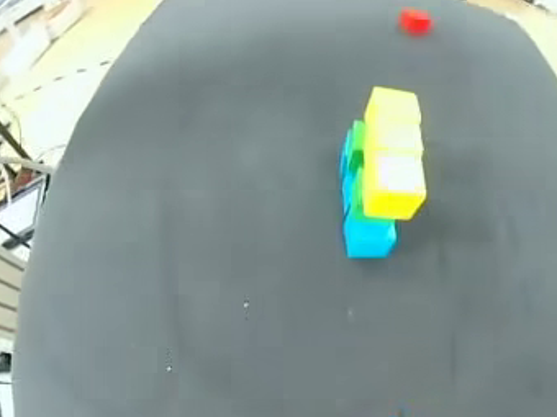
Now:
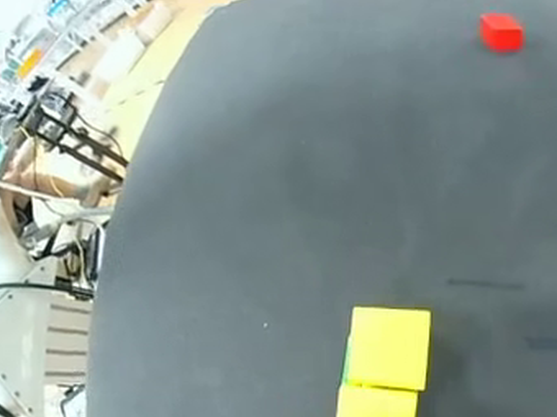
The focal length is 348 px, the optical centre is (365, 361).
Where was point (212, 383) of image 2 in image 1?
[198, 202]
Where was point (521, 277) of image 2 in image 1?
[438, 139]
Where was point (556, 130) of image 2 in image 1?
[451, 75]
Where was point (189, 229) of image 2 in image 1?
[179, 107]
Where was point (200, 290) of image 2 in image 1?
[190, 140]
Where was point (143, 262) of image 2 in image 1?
[125, 132]
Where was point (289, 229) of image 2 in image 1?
[273, 105]
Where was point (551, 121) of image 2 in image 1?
[448, 71]
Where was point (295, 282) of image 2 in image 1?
[280, 131]
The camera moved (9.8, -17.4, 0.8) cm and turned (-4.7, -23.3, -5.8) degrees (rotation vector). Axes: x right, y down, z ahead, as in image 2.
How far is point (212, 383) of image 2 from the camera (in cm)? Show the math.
Match in image 1: (198, 202)
Lens distortion: too large to triangulate
Estimated depth ≈ 24.7 cm
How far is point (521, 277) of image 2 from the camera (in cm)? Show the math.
Match in image 1: (438, 139)
Lens distortion: too large to triangulate
Estimated depth ≈ 20.6 cm
